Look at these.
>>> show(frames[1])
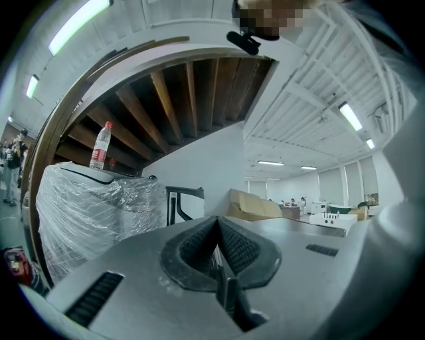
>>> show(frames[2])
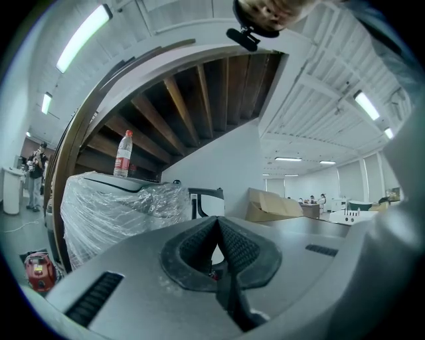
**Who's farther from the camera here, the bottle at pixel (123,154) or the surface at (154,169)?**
surface at (154,169)

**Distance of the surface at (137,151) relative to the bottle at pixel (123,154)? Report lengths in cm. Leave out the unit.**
88

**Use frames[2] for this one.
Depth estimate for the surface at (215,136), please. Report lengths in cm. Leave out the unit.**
163

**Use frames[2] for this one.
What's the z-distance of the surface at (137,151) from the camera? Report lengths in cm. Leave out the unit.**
104

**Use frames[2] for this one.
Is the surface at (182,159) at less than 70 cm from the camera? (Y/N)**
N.

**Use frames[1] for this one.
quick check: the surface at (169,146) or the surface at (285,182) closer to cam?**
surface at (169,146)

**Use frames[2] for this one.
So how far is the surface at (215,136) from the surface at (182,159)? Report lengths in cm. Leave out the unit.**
66

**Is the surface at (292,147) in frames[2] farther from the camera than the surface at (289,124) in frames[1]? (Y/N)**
Y.

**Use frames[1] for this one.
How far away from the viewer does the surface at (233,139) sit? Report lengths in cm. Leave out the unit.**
172

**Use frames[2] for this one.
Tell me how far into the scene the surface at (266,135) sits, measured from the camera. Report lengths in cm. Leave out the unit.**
228

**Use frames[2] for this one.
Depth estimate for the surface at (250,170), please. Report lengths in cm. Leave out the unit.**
156

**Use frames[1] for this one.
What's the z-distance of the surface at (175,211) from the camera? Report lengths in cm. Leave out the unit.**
91

